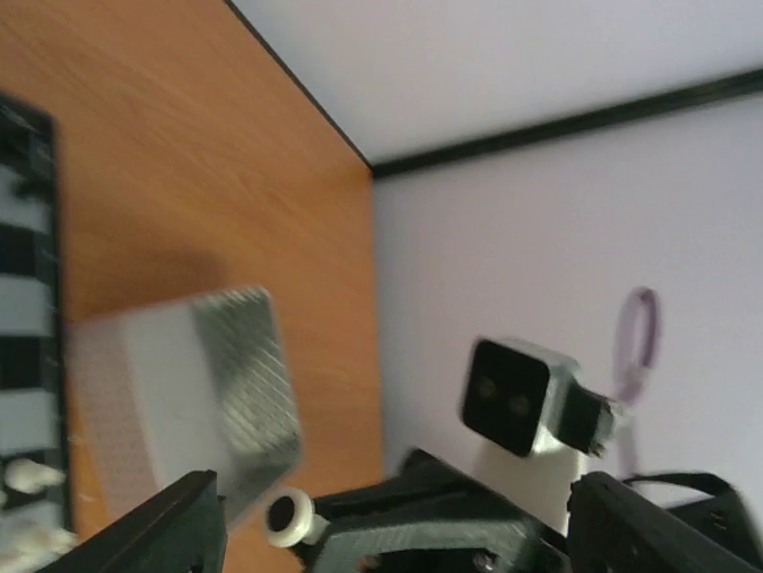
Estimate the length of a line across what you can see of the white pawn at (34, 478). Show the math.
Physical span ~ 2.7 cm
Endpoints: (7, 470), (54, 485)
Span in the image = sqrt((54 - 7)**2 + (485 - 470)**2) = 49 px
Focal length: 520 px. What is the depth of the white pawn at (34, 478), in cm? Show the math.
Distance from the camera = focal length * physical span / span in the image = 520 * 2.7 / 49 = 28.7 cm
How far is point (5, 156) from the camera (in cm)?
29.1
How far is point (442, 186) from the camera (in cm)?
92.4
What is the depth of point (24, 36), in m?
0.33
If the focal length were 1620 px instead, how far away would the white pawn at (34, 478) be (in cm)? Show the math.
Distance from the camera = focal length * physical span / span in the image = 1620 * 2.7 / 49 = 89.3 cm
